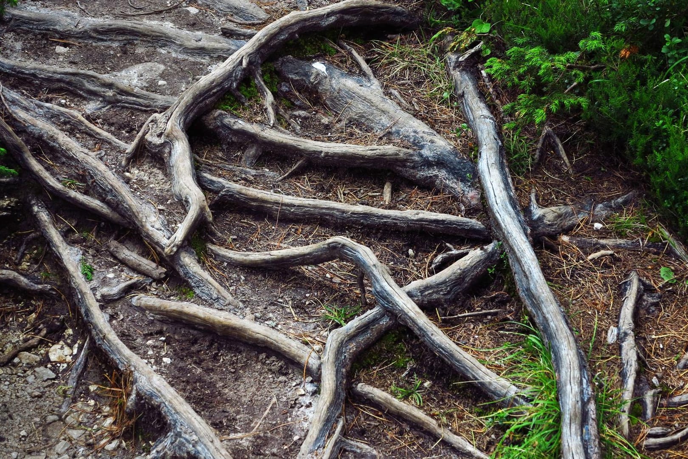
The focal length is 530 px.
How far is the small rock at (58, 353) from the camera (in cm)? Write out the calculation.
Edges: (47, 353), (72, 353)
Physical size: about 17.1 cm
Size in the image = 72 - 47 = 25 px
Depth = focal length * physical size / size in the image = 530 * 17.1 / 25 = 362.5 cm
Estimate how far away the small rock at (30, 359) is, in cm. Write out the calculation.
Edges: (17, 355), (39, 362)
Physical size: about 15.9 cm
Size in the image = sqrt((39 - 17)^2 + (362 - 355)^2) = 23 px
Depth = focal length * physical size / size in the image = 530 * 15.9 / 23 = 366.4 cm
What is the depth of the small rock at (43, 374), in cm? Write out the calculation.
Edges: (34, 369), (55, 378)
Physical size: about 15.2 cm
Size in the image = sqrt((55 - 34)^2 + (378 - 369)^2) = 23 px
Depth = focal length * physical size / size in the image = 530 * 15.2 / 23 = 350.3 cm
